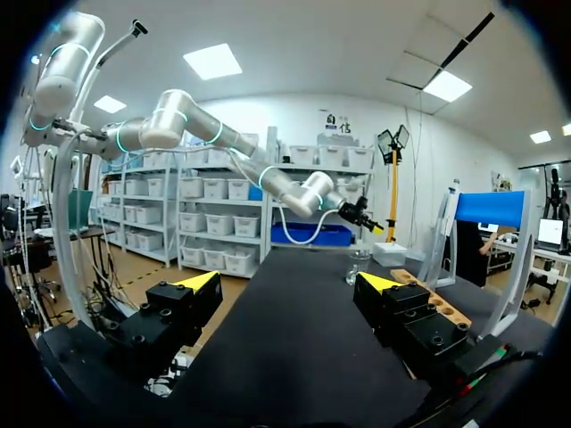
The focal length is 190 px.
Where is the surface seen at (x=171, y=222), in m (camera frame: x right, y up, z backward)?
(-1.696, -0.203, -2.335)

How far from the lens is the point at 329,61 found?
1717mm

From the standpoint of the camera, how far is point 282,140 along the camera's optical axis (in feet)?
8.179

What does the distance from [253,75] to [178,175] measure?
5.460 feet

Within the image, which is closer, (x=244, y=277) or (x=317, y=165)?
(x=317, y=165)

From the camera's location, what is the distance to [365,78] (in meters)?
1.917

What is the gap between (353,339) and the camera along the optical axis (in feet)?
0.802

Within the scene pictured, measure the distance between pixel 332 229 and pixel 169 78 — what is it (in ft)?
10.273

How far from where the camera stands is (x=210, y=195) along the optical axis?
2.088 meters

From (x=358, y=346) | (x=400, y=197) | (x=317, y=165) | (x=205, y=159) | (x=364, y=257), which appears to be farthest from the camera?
(x=400, y=197)

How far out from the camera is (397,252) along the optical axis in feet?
1.975

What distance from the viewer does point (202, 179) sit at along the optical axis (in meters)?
2.054

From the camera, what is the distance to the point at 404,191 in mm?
2331

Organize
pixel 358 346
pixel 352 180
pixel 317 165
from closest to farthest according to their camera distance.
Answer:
pixel 358 346 → pixel 352 180 → pixel 317 165

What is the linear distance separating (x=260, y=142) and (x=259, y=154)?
15.50 inches

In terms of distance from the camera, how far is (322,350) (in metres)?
0.222

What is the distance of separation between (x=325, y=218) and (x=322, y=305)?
217.4cm

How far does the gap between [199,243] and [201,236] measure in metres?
0.367

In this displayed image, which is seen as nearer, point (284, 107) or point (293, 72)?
point (293, 72)

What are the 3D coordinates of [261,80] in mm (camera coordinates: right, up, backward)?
(-388, 1801, -2198)

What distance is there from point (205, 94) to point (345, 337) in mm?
3371

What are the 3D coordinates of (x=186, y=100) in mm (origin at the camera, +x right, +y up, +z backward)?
(-316, 331, -443)
